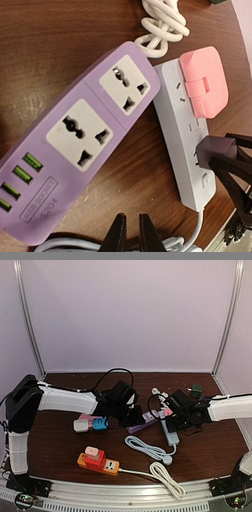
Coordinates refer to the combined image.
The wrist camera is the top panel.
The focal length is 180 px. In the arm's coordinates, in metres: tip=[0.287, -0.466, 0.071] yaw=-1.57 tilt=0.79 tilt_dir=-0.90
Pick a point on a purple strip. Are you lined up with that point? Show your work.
Purple strip: pixel (72, 147)
Going straight down, the gripper lands at: (85, 191)
Gap right in the picture: about -0.022 m
Gap up in the picture: about 0.040 m
Picture right, in the arm's axes = (cos(yaw), sin(yaw)) = (cos(-1.57), sin(-1.57)) = (0.001, -1.000)
Picture up, in the arm's axes = (-sin(yaw), cos(yaw)) = (1.000, 0.001)
Move = gap right * picture right + gap up * picture up = -0.022 * (0.001, -1.000) + 0.040 * (1.000, 0.001) = (0.040, 0.022) m
Goal = tip + move = (0.287, -0.466) + (0.040, 0.022) = (0.327, -0.444) m
Length of the move = sqrt(0.040^2 + 0.022^2) = 0.046 m
Lined up (within 0.02 m)? 0.046 >= 0.02, so no
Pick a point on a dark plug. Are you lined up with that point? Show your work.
Dark plug: pixel (214, 151)
Going straight down, the gripper lands at: (85, 191)
Gap right in the picture: about 0.100 m
Gap up in the picture: about 0.031 m
Picture right, in the arm's axes = (cos(yaw), sin(yaw)) = (cos(-1.57), sin(-1.57)) = (0.001, -1.000)
Picture up, in the arm's axes = (-sin(yaw), cos(yaw)) = (1.000, 0.001)
Move = gap right * picture right + gap up * picture up = 0.100 * (0.001, -1.000) + 0.031 * (1.000, 0.001) = (0.031, -0.100) m
Goal = tip + move = (0.287, -0.466) + (0.031, -0.100) = (0.318, -0.566) m
Length of the move = sqrt(0.031^2 + (-0.100)^2) = 0.105 m
Lined up (within 0.02 m)? 0.105 >= 0.02, so no
